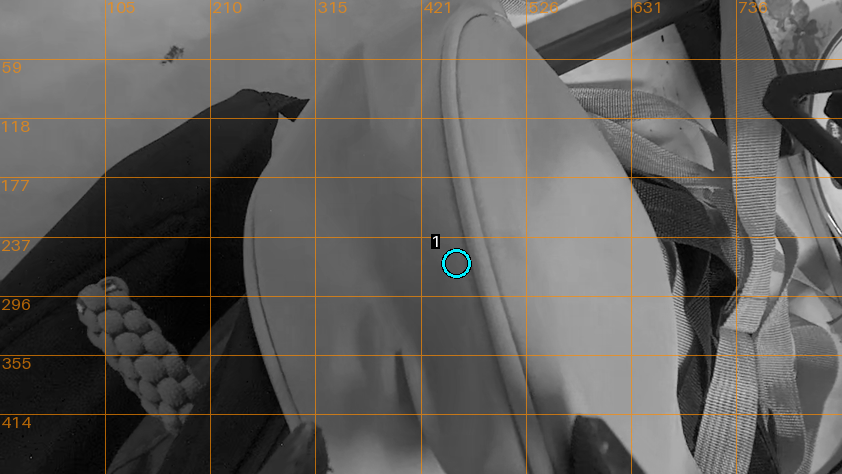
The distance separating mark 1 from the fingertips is 0.037 metres.
